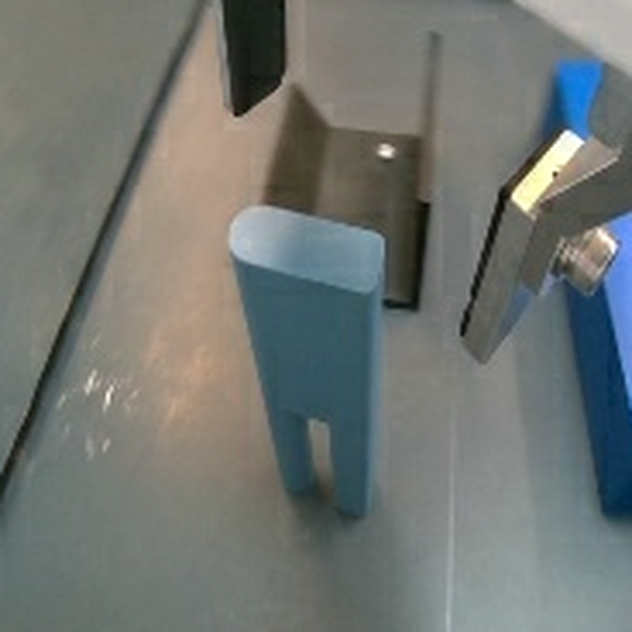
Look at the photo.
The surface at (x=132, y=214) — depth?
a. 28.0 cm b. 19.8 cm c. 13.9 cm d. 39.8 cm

d

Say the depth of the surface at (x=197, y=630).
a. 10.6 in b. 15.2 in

a

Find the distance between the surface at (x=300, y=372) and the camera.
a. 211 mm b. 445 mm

a

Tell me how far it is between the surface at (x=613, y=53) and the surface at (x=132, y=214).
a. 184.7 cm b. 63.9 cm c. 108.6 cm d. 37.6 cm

d

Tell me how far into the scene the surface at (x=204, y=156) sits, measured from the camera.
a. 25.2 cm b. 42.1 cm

b

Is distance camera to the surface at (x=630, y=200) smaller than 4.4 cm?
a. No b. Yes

a

